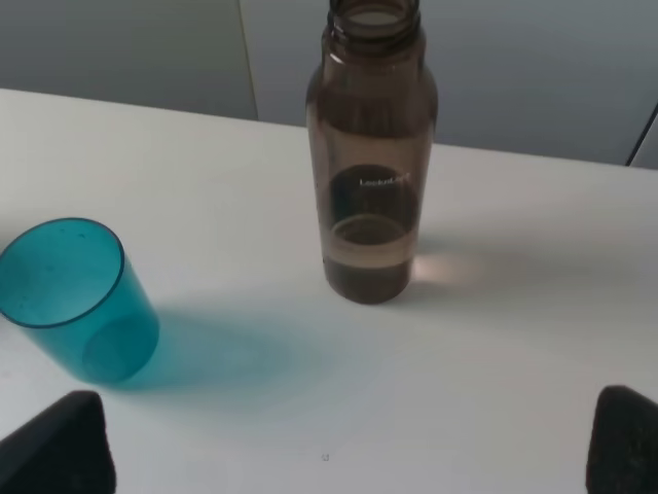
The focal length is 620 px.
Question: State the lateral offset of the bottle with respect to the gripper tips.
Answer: Right: 23 millimetres.

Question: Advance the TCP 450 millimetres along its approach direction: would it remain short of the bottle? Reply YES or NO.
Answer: NO.

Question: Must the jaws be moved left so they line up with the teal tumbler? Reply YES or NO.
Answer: YES.

